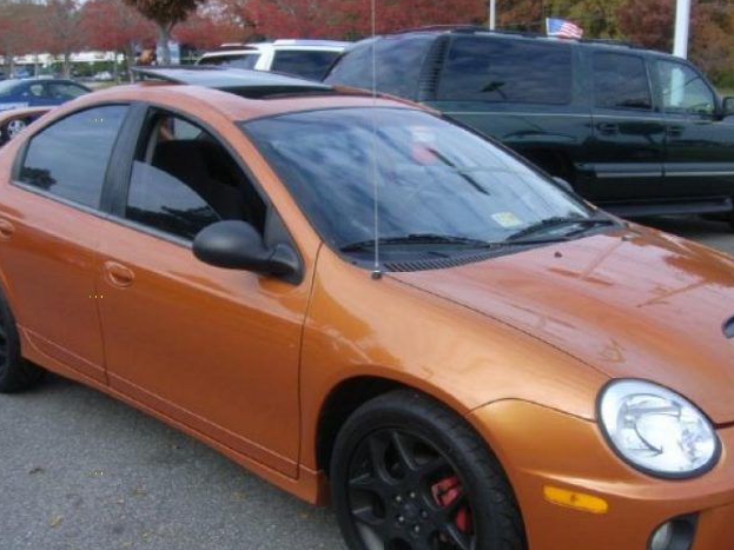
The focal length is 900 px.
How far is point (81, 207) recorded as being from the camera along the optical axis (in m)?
3.98

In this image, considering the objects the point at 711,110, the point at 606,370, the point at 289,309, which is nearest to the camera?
the point at 606,370

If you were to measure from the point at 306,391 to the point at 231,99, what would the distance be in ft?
4.42

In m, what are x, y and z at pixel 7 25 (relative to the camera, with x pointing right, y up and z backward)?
(-18.61, 12.94, -48.57)

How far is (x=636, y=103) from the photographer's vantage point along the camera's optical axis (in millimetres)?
8438

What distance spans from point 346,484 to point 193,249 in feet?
3.05

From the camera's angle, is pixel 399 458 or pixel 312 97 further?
pixel 312 97

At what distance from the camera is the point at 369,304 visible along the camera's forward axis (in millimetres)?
2792

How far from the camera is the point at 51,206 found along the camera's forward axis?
13.6 feet

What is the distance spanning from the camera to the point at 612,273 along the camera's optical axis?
305 centimetres

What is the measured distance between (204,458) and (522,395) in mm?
1940

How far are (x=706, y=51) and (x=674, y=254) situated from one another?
4727cm

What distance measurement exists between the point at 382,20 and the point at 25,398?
31.5 metres

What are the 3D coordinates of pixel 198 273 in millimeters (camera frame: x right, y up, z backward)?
(-605, 3, -3297)

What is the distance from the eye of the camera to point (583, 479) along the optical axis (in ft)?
7.56

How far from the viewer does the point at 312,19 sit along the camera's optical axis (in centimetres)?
3861

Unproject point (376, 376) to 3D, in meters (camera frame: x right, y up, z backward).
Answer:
(0.03, -0.31, -2.73)

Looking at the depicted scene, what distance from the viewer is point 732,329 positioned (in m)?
2.76

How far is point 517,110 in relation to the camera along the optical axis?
782cm

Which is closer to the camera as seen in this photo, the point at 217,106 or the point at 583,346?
the point at 583,346

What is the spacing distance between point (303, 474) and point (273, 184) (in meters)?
1.01

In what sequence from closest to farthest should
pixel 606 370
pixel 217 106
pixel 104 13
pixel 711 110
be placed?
pixel 606 370 → pixel 217 106 → pixel 711 110 → pixel 104 13

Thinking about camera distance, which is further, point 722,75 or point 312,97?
point 722,75
